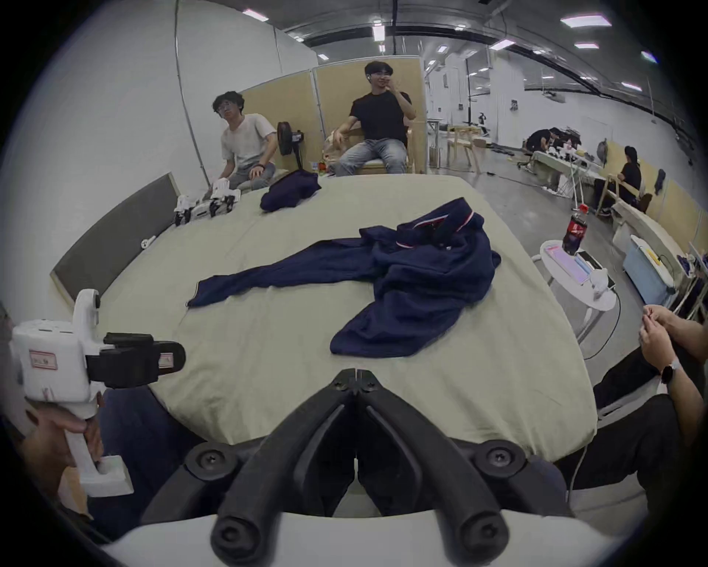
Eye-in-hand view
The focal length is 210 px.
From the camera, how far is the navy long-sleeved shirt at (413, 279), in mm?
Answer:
334 millimetres
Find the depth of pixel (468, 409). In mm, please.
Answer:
215 millimetres
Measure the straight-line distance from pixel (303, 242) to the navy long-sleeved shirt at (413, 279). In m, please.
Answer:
0.346 metres
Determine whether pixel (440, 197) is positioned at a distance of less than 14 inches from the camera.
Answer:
no
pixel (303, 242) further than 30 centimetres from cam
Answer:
yes
